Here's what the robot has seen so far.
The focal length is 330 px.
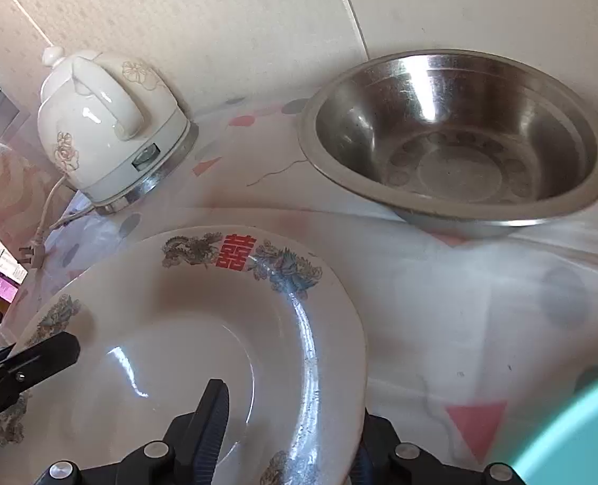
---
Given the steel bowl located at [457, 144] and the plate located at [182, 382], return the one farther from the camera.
The steel bowl
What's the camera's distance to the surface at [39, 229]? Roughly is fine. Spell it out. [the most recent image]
Thirty-two centimetres
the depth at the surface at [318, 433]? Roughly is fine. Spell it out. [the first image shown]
Eight centimetres
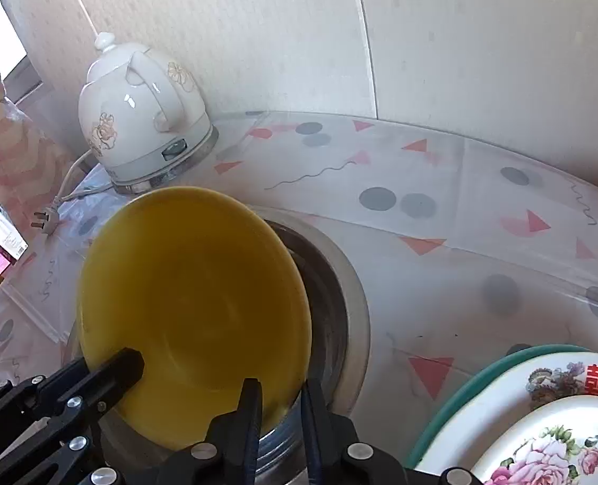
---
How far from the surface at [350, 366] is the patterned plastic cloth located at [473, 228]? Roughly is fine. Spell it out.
Sixteen centimetres
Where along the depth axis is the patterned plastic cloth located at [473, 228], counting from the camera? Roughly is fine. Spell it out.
Twenty-two centimetres
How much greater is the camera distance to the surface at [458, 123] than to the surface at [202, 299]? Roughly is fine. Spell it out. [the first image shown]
Four centimetres
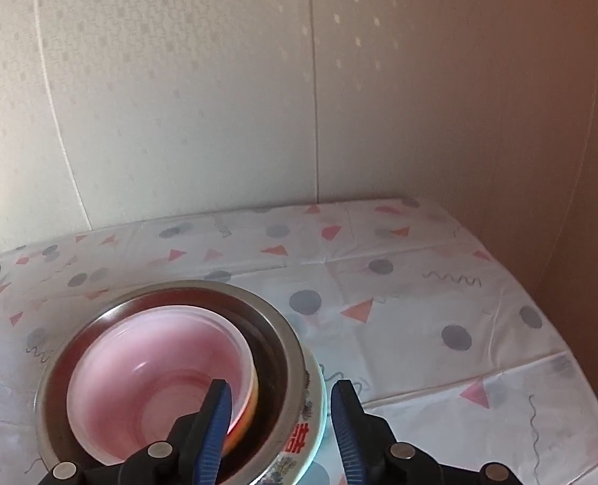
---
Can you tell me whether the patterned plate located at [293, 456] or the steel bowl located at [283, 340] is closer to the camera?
The patterned plate
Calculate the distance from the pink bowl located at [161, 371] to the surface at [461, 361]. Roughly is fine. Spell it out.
Twenty-four centimetres
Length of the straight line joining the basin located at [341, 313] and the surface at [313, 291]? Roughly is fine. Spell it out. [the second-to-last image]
Two centimetres
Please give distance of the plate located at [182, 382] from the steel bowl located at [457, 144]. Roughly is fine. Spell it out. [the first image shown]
Twenty-two centimetres
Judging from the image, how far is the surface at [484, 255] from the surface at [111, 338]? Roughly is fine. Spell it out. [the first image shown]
Twenty-one centimetres
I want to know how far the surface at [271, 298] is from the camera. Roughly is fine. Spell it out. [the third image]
Thirty-one centimetres
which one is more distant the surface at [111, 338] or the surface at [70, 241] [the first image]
The surface at [70, 241]
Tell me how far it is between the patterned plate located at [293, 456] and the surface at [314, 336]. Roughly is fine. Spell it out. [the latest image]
Thirteen centimetres
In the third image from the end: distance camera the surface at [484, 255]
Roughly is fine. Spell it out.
Fourteen centimetres
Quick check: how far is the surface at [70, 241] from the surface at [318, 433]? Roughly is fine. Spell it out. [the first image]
Thirty-seven centimetres
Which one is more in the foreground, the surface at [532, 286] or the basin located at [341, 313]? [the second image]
The basin located at [341, 313]
